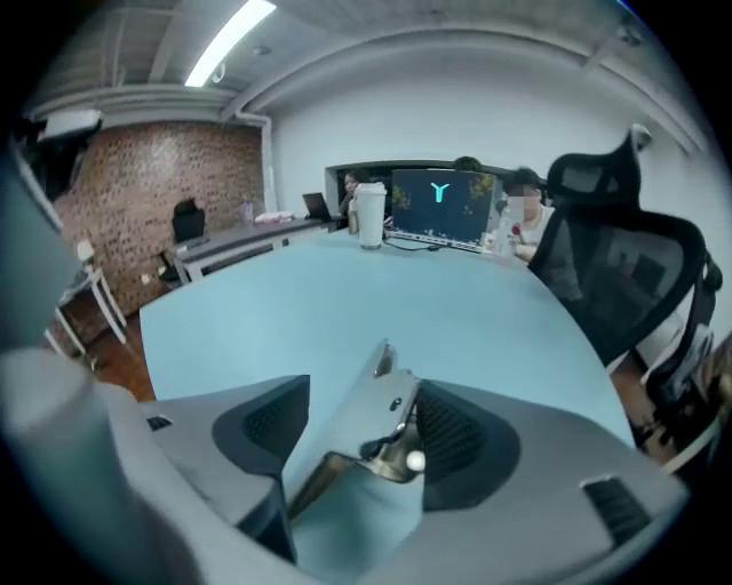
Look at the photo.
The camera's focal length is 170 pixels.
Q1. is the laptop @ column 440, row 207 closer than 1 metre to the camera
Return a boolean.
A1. True

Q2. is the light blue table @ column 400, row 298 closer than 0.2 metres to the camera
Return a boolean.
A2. False

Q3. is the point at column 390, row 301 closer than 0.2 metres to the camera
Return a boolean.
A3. False

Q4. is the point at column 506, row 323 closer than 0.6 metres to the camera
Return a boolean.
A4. True

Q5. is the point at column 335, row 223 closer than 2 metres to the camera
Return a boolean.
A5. True

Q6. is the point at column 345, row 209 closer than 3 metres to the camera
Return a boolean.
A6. True

